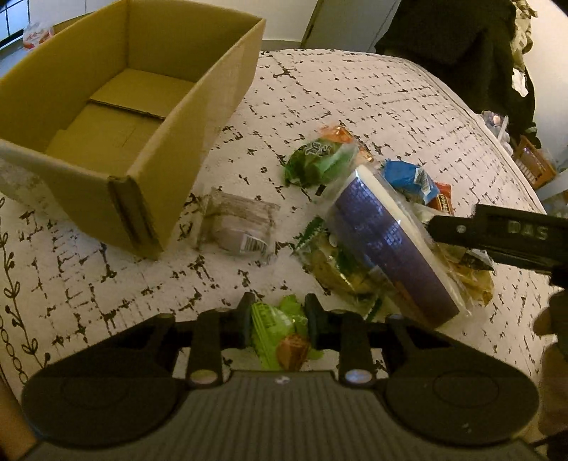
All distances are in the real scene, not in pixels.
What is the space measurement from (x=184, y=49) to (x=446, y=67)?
0.588 m

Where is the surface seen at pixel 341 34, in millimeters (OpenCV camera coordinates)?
(309, -1065, 1065)

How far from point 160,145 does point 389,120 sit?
0.299m

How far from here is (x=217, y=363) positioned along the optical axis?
6.5 cm

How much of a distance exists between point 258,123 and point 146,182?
0.173m

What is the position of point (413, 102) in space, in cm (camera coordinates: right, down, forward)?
(21.2, -21.6, 34.8)

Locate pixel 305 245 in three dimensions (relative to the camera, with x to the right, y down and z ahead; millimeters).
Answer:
(15, 6, 177)

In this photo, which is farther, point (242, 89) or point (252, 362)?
point (242, 89)

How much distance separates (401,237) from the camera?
136 millimetres

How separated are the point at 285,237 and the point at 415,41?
2.080 ft

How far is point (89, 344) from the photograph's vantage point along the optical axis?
12.1 centimetres

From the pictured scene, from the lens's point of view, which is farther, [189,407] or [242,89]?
[242,89]

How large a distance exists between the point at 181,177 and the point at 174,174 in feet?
0.046

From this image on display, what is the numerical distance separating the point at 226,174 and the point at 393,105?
27.4cm

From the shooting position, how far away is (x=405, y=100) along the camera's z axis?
0.344 meters

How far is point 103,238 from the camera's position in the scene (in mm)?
126

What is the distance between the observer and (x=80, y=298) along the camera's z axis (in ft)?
0.428

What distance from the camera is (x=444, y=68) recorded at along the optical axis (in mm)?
447

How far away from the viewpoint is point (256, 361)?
13.9 cm

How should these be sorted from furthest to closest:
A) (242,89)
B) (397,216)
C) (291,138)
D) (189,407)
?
1. (291,138)
2. (242,89)
3. (397,216)
4. (189,407)

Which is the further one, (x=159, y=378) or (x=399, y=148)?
(x=399, y=148)

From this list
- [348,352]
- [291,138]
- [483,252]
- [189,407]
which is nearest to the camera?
[189,407]

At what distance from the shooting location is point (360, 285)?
158 millimetres
